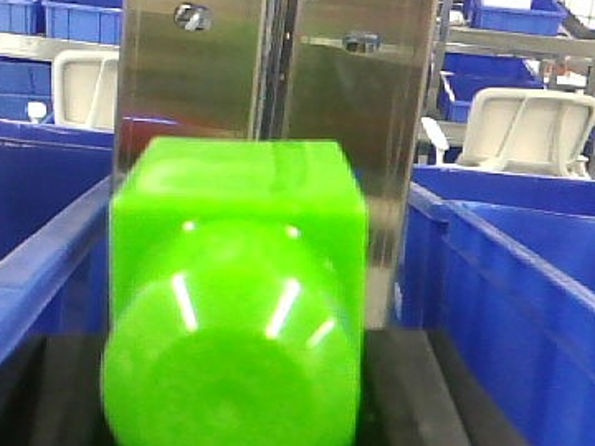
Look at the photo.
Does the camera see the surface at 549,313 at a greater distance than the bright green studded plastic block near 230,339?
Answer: yes
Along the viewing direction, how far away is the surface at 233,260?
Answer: about 9.1 cm
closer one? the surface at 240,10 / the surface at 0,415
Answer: the surface at 0,415
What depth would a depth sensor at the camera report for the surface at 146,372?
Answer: about 8.8 cm
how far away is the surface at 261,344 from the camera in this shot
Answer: about 8.8 cm
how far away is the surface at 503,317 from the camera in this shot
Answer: about 46.2 cm
